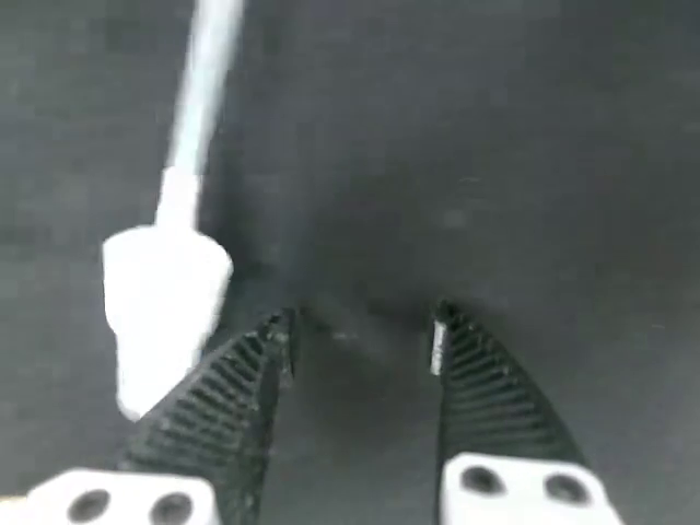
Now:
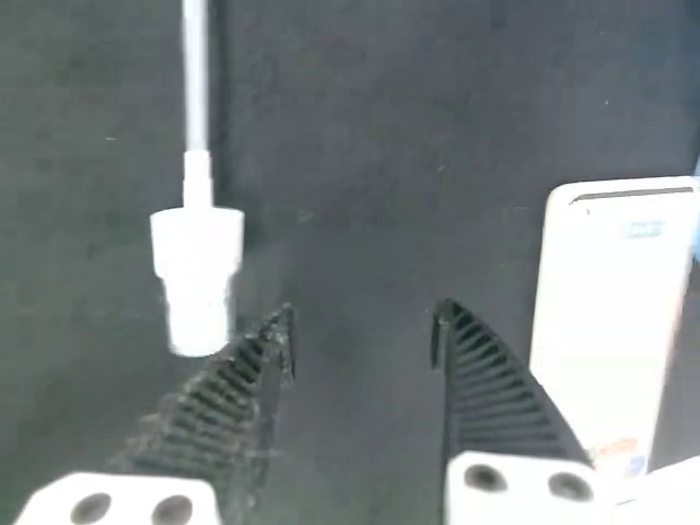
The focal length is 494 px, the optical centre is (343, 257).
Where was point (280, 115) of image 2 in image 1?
[418, 78]
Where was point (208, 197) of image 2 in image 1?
moved
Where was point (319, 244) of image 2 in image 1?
[476, 255]
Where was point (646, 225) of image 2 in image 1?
out of view
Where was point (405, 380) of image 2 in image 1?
[595, 423]
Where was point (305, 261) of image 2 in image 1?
[456, 279]
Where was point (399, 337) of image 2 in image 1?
[591, 372]
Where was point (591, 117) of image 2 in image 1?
out of view
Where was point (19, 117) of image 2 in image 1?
[82, 124]
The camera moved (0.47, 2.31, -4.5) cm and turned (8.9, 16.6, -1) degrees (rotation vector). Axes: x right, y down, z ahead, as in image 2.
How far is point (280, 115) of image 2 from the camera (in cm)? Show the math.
Match in image 1: (418, 78)
Lens distortion: small
Without the rotation = (418, 78) rotated by (-8.9, -16.6, 1) degrees = (276, 162)
Parallax in y = 162 - 115 = 47 px
Pixels from centre = 162 - 257 = -95 px
Depth = (focal length * move down - pixels from centre * move ahead) / parallax = (494 * 2.31 - (-95) * (-4.5)) / 47 = (1141.14 - 427.5) / 47 = 713.64 / 47 = 15.2 cm
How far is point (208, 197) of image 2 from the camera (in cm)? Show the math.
Match in image 1: it moved, so can't triangulate
Depth: about 14.9 cm
